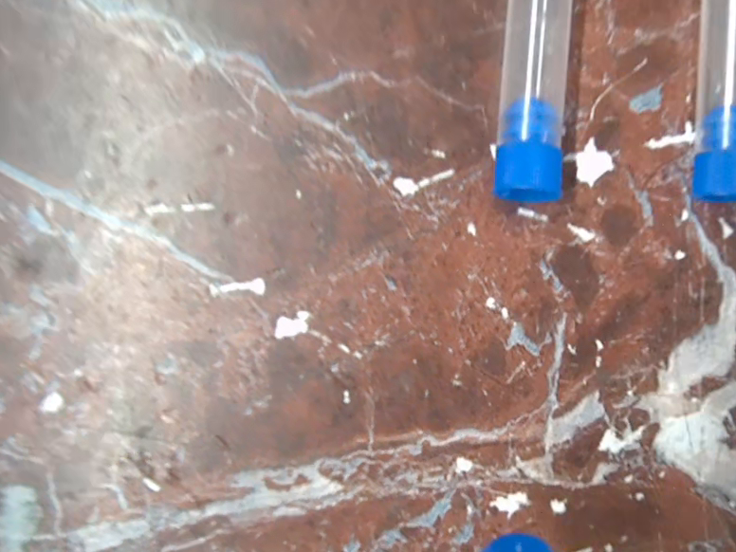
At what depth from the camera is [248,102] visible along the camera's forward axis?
160 mm

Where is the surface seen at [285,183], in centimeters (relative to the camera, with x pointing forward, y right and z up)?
(16.0, -1.8, 2.0)

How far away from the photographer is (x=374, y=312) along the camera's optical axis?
159mm

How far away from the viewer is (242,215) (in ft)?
0.527

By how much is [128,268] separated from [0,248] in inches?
1.08

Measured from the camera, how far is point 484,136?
0.507 feet

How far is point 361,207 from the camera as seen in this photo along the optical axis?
0.519 ft

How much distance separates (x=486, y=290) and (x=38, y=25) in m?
0.115

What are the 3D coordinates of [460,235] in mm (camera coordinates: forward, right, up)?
(156, 24, 9)

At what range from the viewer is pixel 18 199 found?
165 mm

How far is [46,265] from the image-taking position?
0.542 ft

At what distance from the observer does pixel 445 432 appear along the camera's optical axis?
0.158 meters

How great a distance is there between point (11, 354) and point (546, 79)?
0.443ft

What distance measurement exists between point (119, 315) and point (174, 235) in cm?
2.1

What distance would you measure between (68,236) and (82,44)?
0.041 meters

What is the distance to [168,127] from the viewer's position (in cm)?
16.2

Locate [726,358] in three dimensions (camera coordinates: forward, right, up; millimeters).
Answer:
(150, 93, -20)
